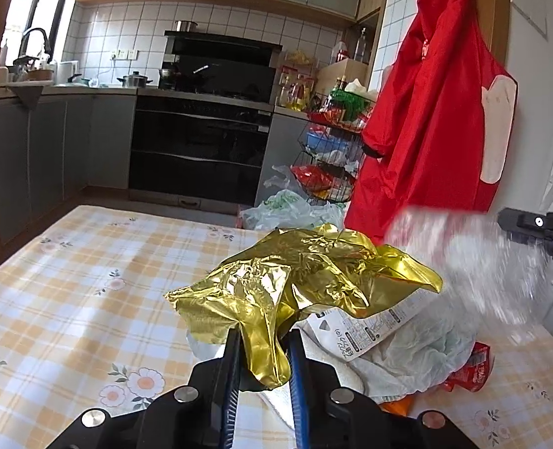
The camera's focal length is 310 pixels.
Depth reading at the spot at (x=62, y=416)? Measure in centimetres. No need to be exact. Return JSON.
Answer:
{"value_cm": 18}
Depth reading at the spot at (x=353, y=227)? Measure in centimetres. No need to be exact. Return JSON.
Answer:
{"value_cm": 100}
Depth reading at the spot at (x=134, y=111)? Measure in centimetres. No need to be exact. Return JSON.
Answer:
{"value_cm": 177}
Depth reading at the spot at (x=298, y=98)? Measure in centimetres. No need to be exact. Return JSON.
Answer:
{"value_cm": 197}
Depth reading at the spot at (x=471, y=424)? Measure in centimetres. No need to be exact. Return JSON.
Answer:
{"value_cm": 27}
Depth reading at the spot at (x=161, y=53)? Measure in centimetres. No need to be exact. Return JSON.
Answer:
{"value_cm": 212}
